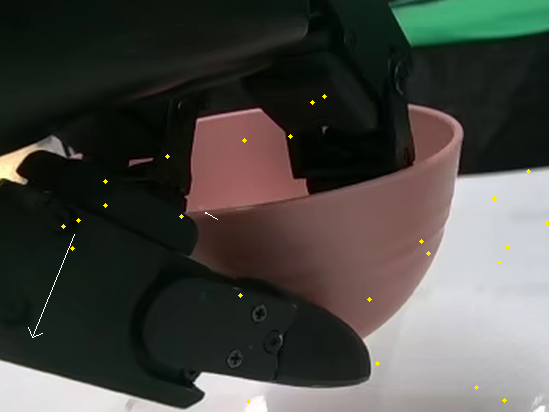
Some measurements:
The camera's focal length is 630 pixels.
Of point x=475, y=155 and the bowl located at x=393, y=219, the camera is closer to the bowl located at x=393, y=219.
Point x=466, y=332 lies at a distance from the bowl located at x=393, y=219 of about 172 mm.
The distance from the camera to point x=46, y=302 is 90 mm.
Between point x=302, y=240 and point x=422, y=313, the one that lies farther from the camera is point x=422, y=313.
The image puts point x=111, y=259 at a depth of 96 mm.
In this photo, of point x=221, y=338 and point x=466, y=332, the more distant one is point x=466, y=332.
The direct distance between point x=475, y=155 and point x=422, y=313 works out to 447 mm.
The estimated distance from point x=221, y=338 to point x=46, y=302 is 29 mm.
